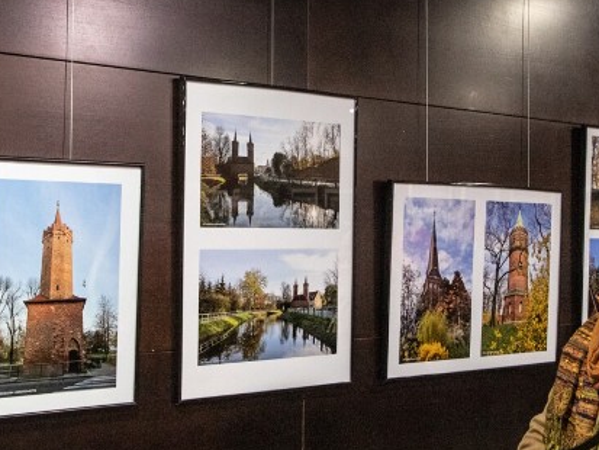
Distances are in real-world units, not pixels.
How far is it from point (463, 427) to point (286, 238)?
1097 mm

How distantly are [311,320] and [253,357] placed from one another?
0.25 metres

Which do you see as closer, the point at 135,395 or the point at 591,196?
the point at 135,395

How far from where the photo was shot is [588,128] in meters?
3.63

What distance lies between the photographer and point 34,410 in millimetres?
2300

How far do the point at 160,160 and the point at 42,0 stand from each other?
54 cm

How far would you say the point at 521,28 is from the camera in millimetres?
3453

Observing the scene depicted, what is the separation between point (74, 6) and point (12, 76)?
0.27 metres

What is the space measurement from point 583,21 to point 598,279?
41.6 inches

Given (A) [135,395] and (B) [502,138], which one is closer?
(A) [135,395]

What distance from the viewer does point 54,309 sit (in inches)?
91.8

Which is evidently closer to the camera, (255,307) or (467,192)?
(255,307)

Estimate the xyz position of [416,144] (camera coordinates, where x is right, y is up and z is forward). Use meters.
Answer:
(0.41, 0.28, 3.14)

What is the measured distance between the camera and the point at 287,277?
2.79 m

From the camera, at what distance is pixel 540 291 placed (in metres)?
3.50

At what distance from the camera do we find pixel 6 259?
2.25m

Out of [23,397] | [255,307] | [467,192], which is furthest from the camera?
[467,192]

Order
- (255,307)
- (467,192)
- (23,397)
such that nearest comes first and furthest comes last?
(23,397)
(255,307)
(467,192)

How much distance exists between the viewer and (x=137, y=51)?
8.21ft

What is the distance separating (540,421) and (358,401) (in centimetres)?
75

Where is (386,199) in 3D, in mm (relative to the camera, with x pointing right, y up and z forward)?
(295, 86, 3029)

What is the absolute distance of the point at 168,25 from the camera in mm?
2568

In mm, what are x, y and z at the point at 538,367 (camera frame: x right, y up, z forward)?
(944, -566, 3540)
